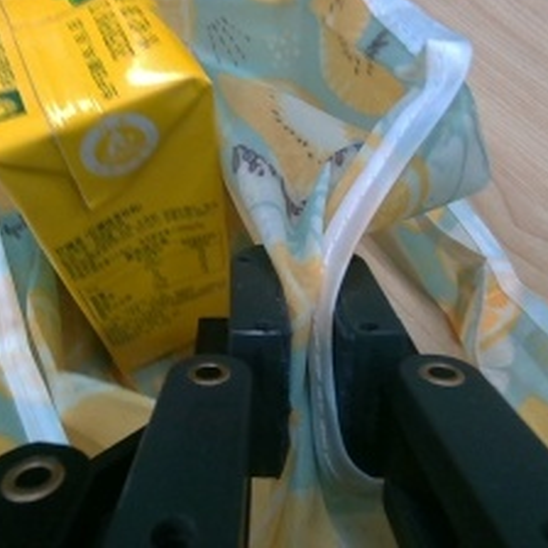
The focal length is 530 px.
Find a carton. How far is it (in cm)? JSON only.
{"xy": [86, 86], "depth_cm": 9.0}
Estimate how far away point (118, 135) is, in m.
0.09
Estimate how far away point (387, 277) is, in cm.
19.2
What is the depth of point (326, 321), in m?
0.09
